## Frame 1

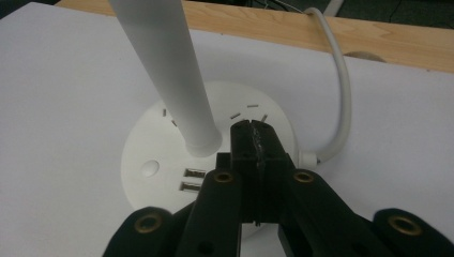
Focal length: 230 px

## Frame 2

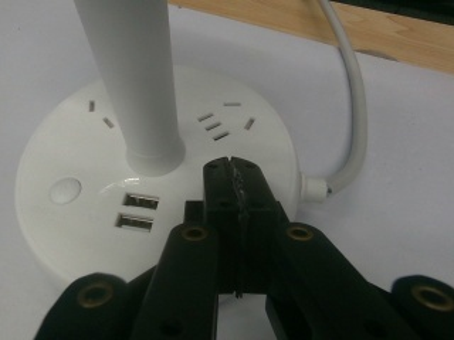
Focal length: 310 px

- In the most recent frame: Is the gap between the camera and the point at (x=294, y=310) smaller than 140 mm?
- yes
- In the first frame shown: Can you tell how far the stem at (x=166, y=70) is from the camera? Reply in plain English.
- Relative to the camera, the stem at (x=166, y=70) sits at a depth of 95 mm.
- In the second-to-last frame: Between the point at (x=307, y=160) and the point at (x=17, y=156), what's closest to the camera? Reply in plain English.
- Of the point at (x=307, y=160) and the point at (x=17, y=156), the shallower in depth is the point at (x=307, y=160).
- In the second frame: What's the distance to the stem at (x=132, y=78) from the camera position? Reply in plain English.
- The estimated depth of the stem at (x=132, y=78) from the camera is 84 mm.
